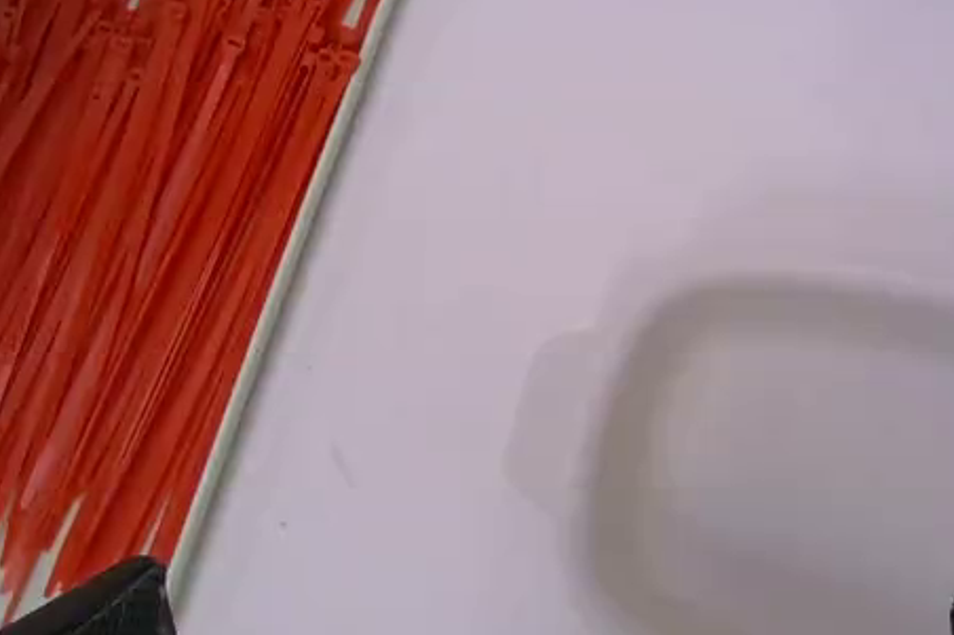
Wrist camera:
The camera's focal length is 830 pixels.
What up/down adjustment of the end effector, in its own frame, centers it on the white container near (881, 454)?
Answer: 10.8 centimetres down
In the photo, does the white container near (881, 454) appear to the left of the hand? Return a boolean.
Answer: false
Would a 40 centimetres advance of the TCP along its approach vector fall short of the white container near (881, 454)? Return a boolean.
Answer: false
